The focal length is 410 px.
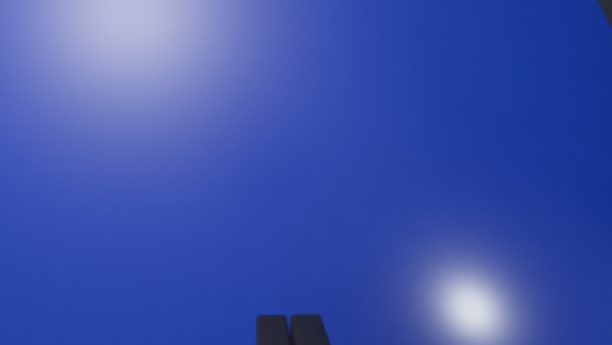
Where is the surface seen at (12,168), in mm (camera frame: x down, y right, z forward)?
(-7, -171, 197)

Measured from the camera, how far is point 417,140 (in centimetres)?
23.1

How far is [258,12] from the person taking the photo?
0.209 m

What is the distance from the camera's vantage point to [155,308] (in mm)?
222

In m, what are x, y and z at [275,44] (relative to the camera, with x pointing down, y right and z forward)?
(-0.069, -0.015, 0.212)

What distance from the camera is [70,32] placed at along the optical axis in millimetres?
193

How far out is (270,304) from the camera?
0.761 feet

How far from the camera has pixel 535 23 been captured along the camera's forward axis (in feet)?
0.767

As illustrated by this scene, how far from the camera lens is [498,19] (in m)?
0.229

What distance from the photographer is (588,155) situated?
0.832 feet

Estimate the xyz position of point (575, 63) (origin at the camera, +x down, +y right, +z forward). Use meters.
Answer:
(-0.081, 0.191, 0.242)

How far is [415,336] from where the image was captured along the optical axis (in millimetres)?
251
